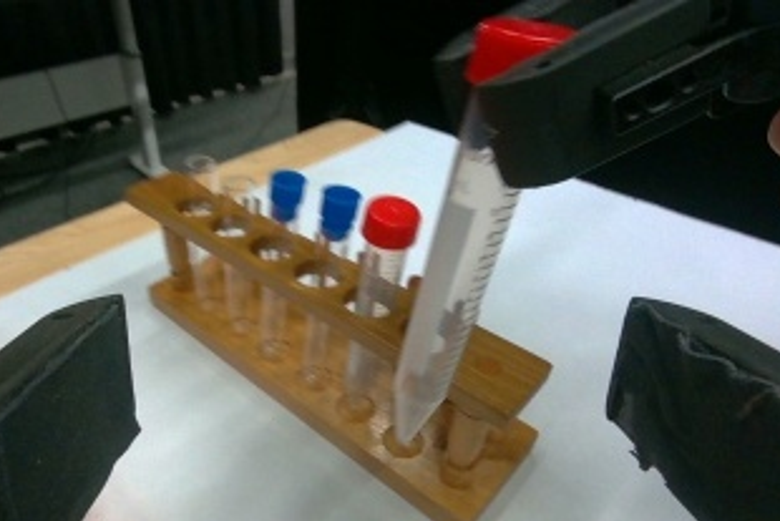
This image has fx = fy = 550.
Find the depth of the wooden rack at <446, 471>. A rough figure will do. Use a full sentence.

The camera's distance to the wooden rack at <446, 471> comes out to 9 inches.

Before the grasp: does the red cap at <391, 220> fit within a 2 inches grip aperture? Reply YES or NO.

YES

